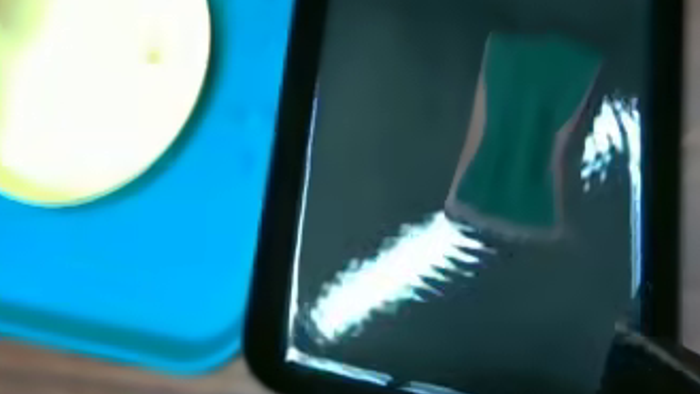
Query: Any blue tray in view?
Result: Yep.
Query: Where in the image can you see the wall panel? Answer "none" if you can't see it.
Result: none
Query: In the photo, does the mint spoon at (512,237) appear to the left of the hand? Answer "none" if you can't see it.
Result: none
